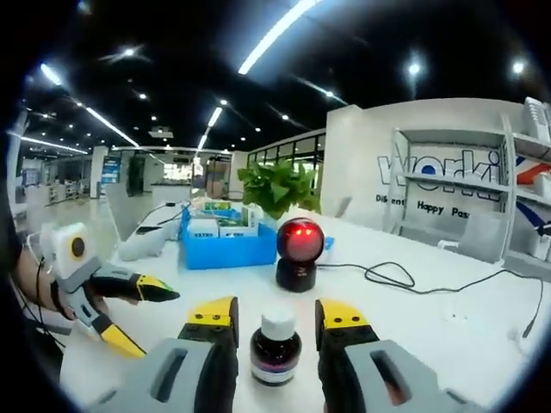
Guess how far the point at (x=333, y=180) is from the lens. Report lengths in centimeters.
320.8 cm
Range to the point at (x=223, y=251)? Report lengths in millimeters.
383 mm
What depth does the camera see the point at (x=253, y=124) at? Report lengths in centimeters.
464.0 cm
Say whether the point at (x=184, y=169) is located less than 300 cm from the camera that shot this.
nope
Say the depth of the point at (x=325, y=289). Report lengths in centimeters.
34.0 cm
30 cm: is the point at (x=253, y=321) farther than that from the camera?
nope
